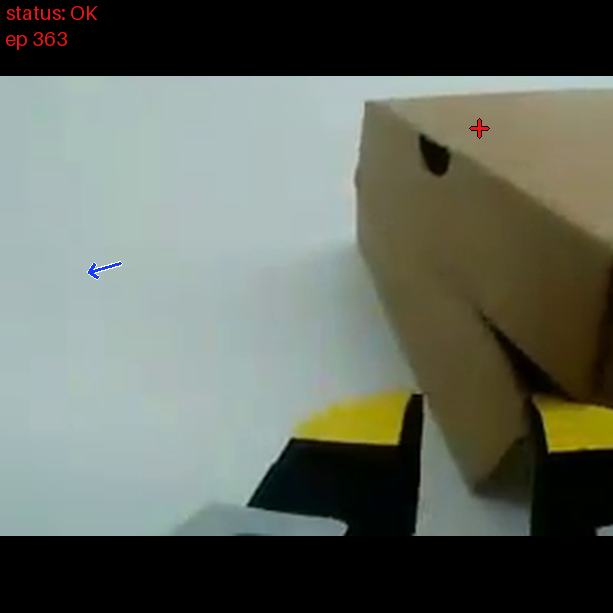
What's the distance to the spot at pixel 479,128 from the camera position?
around 5.6 in
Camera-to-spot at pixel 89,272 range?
around 10.3 in
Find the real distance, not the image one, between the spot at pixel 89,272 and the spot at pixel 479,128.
around 8.6 in
